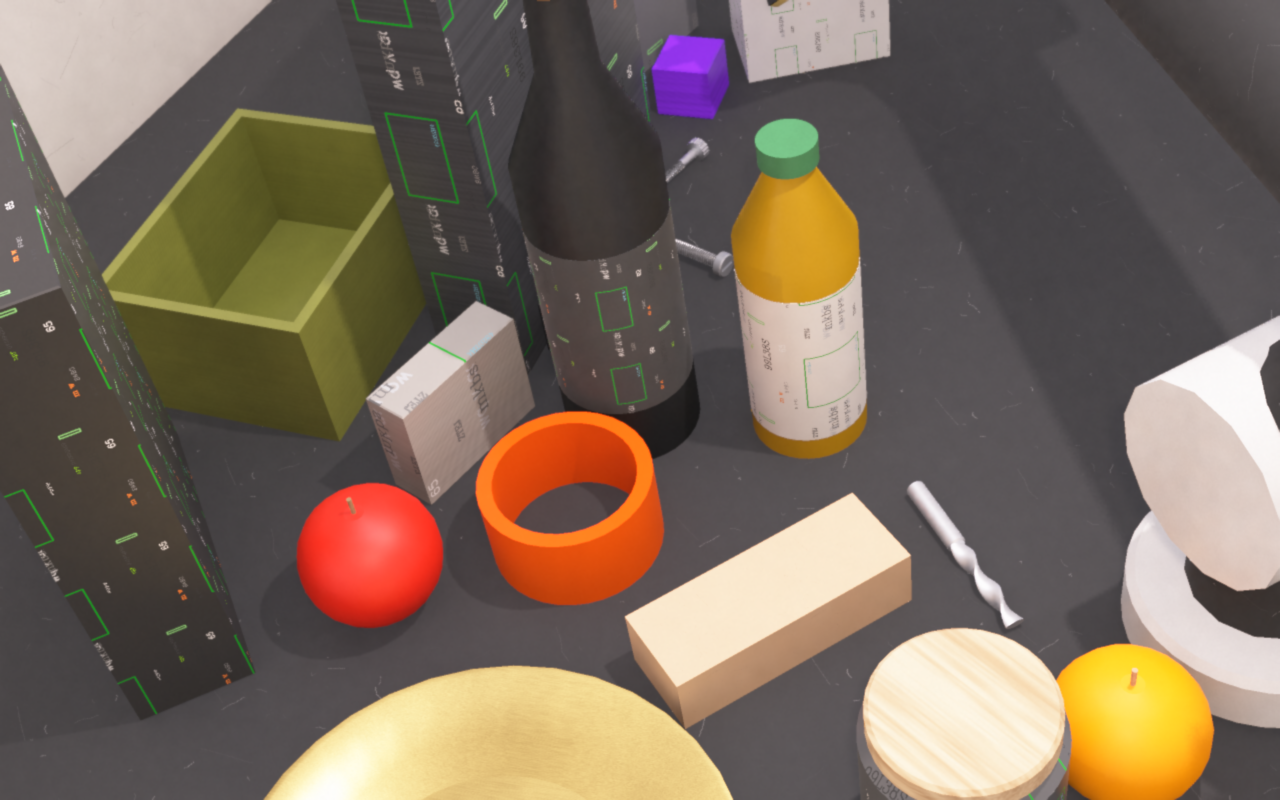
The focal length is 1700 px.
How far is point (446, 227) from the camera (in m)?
0.932
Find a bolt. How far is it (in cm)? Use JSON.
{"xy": [694, 152], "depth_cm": 111.1}
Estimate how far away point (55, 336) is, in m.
0.695
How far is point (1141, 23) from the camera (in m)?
0.745
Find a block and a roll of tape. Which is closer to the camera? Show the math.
Block: at (690, 76), depth ≈ 112.6 cm
Roll of tape: at (553, 466), depth ≈ 92.4 cm
Depths: 92.4 < 112.6
Closer: roll of tape
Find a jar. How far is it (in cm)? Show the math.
Position in the image: (963, 722)
Edge pixels: (859, 714), (1066, 714)
Size in pixels = 1066 − 859 = 207 px
Physical size ≈ 8.2 cm
Depth = focal length × physical size ÷ size in pixels = 1700 × 8.2 ÷ 207 = 67.3 cm
